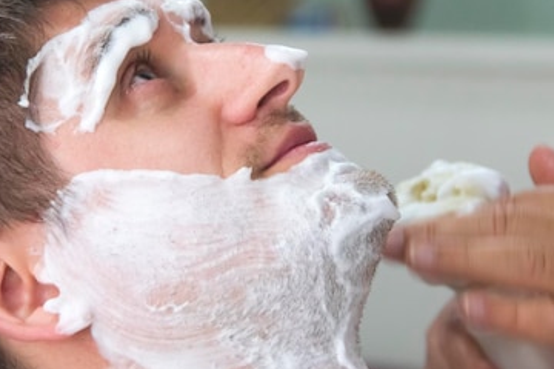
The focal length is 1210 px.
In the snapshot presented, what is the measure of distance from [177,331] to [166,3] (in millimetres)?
337

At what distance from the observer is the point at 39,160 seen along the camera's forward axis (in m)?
1.14

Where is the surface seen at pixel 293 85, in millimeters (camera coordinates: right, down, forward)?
(16, -96, 1175)

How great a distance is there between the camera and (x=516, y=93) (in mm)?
3134

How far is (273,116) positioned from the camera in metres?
1.18

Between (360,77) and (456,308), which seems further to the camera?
(360,77)

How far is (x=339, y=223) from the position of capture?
1124 mm

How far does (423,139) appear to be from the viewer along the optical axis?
3.19 metres

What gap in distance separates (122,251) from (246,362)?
15 cm

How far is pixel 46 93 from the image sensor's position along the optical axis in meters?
1.15

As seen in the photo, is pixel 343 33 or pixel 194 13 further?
pixel 343 33

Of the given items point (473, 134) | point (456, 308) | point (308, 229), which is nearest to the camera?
point (308, 229)

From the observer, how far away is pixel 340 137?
128 inches

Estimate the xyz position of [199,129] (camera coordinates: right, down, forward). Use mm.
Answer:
(-73, -52, 1146)

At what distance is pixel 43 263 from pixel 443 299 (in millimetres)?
2110

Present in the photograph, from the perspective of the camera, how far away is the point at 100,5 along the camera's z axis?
1191 mm

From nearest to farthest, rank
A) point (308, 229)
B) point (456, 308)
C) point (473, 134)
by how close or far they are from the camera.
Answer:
1. point (308, 229)
2. point (456, 308)
3. point (473, 134)

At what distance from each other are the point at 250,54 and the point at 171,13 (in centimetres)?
10

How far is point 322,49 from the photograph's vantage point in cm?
327

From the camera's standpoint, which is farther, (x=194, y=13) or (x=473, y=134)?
(x=473, y=134)

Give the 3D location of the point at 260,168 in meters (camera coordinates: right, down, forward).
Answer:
(-0.02, -0.02, 1.15)

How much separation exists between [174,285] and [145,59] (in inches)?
9.0

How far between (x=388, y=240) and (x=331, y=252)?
0.06 metres
